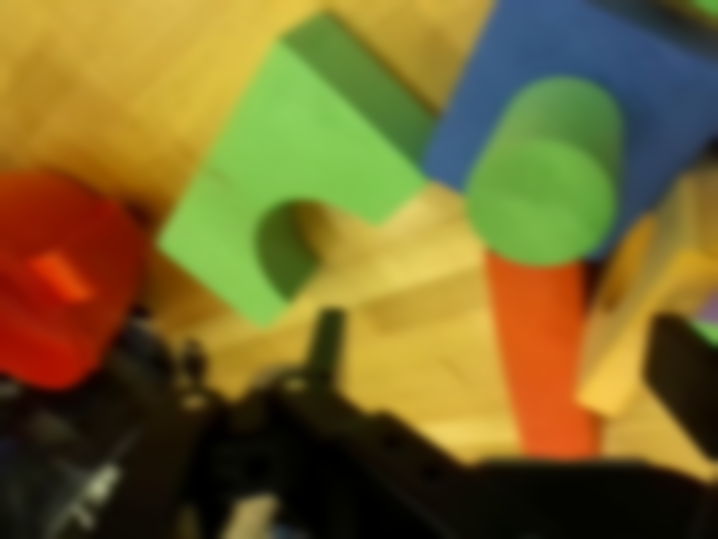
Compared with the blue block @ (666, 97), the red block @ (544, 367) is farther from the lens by 3.5 in.
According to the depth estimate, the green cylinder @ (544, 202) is 5.4 in from the camera.
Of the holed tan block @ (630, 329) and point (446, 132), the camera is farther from point (446, 132).
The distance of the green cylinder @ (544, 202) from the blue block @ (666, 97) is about 2.1 in.
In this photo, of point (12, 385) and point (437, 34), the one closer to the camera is point (437, 34).
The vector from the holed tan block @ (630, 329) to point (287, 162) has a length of 5.7 in.
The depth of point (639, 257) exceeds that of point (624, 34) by 1.4 in.
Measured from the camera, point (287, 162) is 9.0 in away.
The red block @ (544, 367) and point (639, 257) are 3.0 in apart.
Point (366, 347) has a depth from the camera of 13.6 in.
